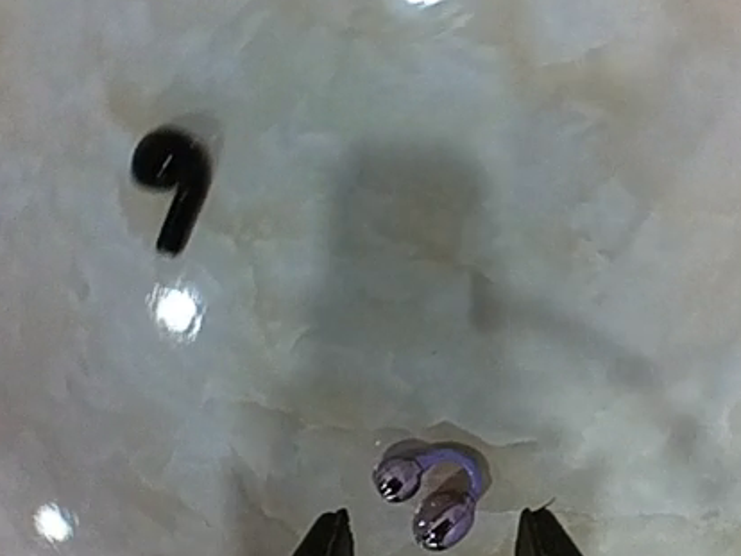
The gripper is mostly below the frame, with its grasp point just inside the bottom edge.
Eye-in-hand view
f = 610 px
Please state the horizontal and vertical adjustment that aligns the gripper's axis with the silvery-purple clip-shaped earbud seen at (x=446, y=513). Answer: Right: 0.4 centimetres / down: 5.0 centimetres
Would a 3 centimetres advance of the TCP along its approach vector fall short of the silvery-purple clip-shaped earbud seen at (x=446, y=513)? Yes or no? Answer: Yes
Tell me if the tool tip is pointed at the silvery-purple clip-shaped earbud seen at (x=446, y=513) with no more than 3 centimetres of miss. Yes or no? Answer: No
